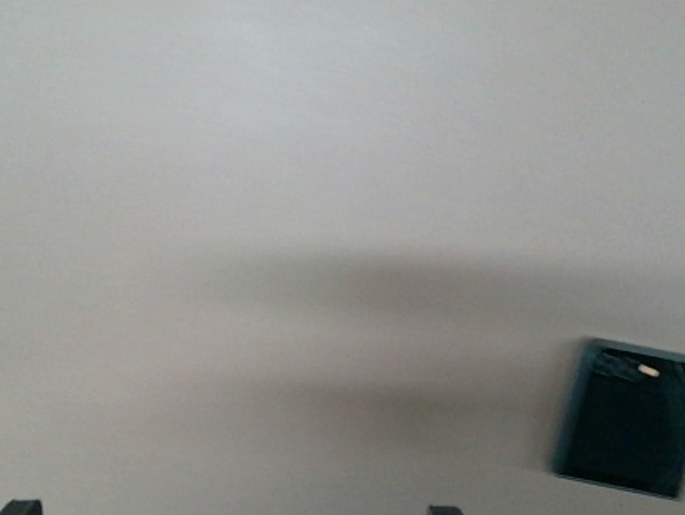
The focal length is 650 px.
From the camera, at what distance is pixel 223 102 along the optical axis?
1.208ft

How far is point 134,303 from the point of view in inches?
15.29

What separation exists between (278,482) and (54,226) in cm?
21.2

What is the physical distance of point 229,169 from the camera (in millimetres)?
374

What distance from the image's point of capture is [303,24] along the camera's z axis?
0.360m

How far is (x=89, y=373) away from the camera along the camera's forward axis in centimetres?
39.7

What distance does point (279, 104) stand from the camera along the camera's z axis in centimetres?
36.8

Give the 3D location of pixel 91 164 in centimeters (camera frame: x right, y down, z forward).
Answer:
(-15.0, -5.6, 37.5)

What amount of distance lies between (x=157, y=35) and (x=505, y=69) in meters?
0.194

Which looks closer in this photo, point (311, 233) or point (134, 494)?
point (311, 233)

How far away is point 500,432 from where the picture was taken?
1.297 feet

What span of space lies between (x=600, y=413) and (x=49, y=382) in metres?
0.337

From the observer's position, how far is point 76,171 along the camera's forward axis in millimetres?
376

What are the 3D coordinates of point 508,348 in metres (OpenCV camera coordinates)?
(0.096, 0.053, 0.387)

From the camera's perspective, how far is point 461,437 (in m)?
0.397

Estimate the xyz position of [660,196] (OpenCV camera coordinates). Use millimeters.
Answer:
(173, -33, 371)

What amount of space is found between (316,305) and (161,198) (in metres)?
0.112

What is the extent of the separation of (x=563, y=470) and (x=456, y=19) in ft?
0.872

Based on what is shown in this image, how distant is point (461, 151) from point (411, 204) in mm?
40
